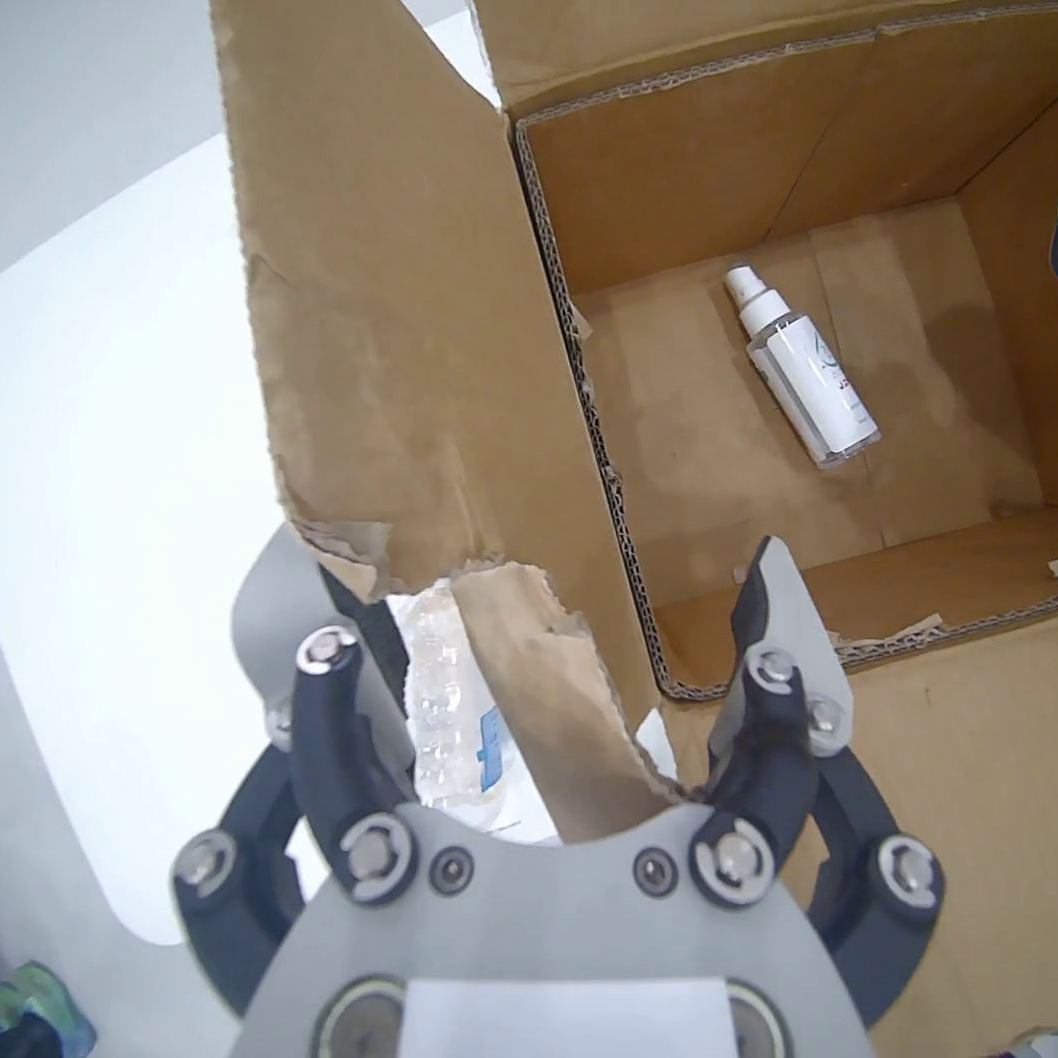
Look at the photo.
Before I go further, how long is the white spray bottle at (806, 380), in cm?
15.2 centimeters

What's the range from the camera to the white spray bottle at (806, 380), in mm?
308 millimeters

